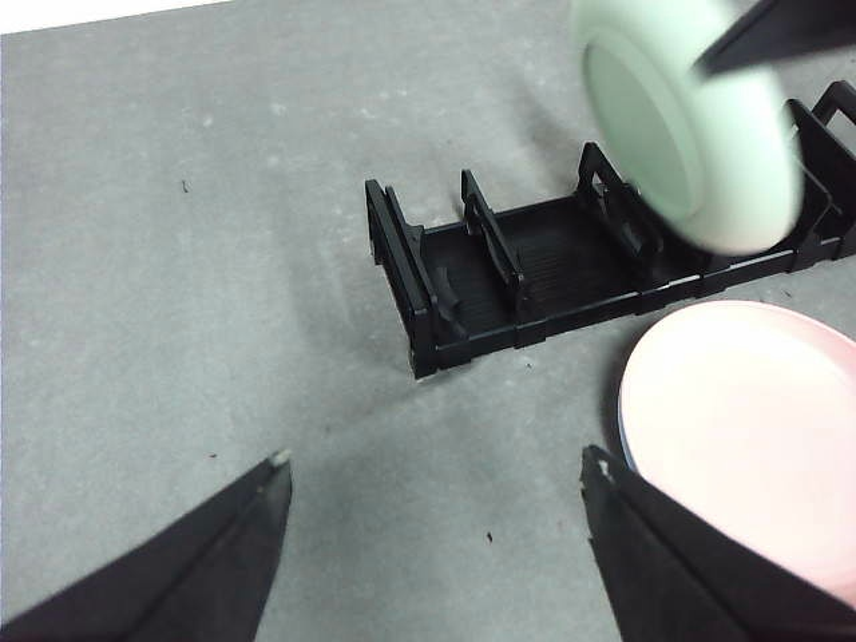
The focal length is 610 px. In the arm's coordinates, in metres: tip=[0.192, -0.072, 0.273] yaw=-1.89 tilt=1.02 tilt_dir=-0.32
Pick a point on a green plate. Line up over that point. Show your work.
Green plate: pixel (684, 127)
Going straight down, the gripper lands: below the image
Error right in the image ≈ 0.110 m
Error up in the image ≈ 0.186 m
Image right, in the arm's axes = (cos(yaw), sin(yaw)) = (cos(-1.89), sin(-1.89)) = (-0.314, -0.949)
Image up, in the arm's axes = (-sin(yaw), cos(yaw)) = (0.949, -0.314)
Move = error right * image right + error up * image up = 0.110 * (-0.314, -0.949) + 0.186 * (0.949, -0.314) = (0.142, -0.163) m
Goal = tip + move = (0.192, -0.072) + (0.142, -0.163) = (0.334, -0.235) m
Length of the move = sqrt(0.142^2 + (-0.163)^2) = 0.216 m
Already lined up (within 0.02 m)? 0.216 >= 0.02, so no
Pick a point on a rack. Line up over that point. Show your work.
Rack: pixel (535, 268)
Going straight down, the gripper lands: below the image
Error right in the image ≈ 0.075 m
Error up in the image ≈ 0.266 m
Image right, in the arm's axes = (cos(yaw), sin(yaw)) = (cos(-1.89), sin(-1.89)) = (-0.314, -0.949)
Image up, in the arm's axes = (-sin(yaw), cos(yaw)) = (0.949, -0.314)
Move = error right * image right + error up * image up = 0.075 * (-0.314, -0.949) + 0.266 * (0.949, -0.314) = (0.229, -0.155) m
Goal = tip + move = (0.192, -0.072) + (0.229, -0.155) = (0.421, -0.227) m
Length of the move = sqrt(0.229^2 + (-0.155)^2) = 0.277 m
Already lined up (within 0.02 m)? 0.277 >= 0.02, so no
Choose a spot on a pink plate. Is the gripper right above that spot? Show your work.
Pink plate: pixel (749, 428)
Going straight down, the gripper lands: below the image
Error right in the image ≈ 0.206 m
Error up in the image ≈ 0.140 m
Image right, in the arm's axes = (cos(yaw), sin(yaw)) = (cos(-1.89), sin(-1.89)) = (-0.314, -0.949)
Image up, in the arm's axes = (-sin(yaw), cos(yaw)) = (0.949, -0.314)
Move = error right * image right + error up * image up = 0.206 * (-0.314, -0.949) + 0.140 * (0.949, -0.314) = (0.068, -0.239) m
Goal = tip + move = (0.192, -0.072) + (0.068, -0.239) = (0.260, -0.311) m
Length of the move = sqrt(0.068^2 + (-0.239)^2) = 0.248 m
Lined up (within 0.02 m)? 0.248 >= 0.02, so no
